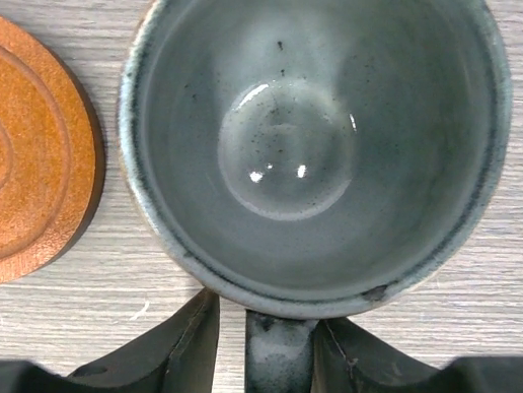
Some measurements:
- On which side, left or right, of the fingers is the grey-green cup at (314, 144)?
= right
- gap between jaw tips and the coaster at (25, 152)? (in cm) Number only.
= 11.1
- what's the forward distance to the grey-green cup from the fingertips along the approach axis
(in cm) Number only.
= 2.1
